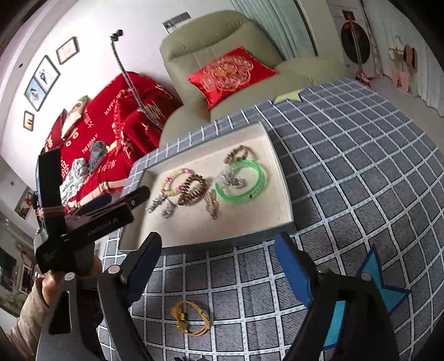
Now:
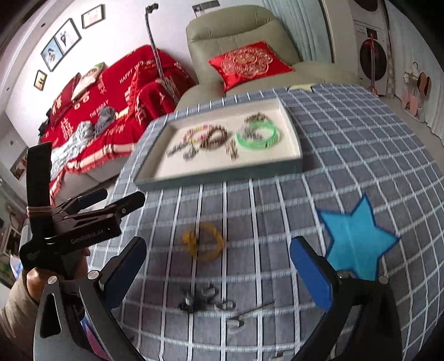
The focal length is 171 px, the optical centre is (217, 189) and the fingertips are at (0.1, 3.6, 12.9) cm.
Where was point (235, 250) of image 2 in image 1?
[222, 327]
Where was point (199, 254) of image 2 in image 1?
[189, 329]
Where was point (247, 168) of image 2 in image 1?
[230, 239]
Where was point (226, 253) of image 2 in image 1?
[214, 330]
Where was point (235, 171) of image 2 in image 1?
[217, 242]
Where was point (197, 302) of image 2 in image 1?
out of view
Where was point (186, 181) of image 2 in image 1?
[168, 251]
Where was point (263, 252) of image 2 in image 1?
[251, 331]
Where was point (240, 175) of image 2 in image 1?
[223, 245]
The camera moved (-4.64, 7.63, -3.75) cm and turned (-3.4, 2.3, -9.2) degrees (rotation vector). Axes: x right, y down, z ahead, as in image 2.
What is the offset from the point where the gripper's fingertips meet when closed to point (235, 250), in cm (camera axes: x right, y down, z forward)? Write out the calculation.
In image 1: (222, 327)
Lens distortion: too large to triangulate
Depth by eye: about 19.4 cm
Right of the camera: about 2.1 cm
Down from the camera: about 7.3 cm
From the fingertips = (right, down, depth) - fingertips = (2.1, 7.3, 19.4) - (0.1, 3.6, 12.9) = (2.0, 3.7, 6.5) cm
Between the fingers? no
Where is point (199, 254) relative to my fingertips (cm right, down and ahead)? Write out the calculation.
In image 1: (189, 329)
Lens distortion: too large to triangulate
Depth by eye: about 20.4 cm
Right of the camera: about -2.2 cm
Down from the camera: about 8.2 cm
From the fingertips = (right, down, depth) - fingertips = (-2.2, 8.2, 20.4) - (0.1, 3.6, 12.9) = (-2.3, 4.6, 7.5) cm
Between the fingers? no
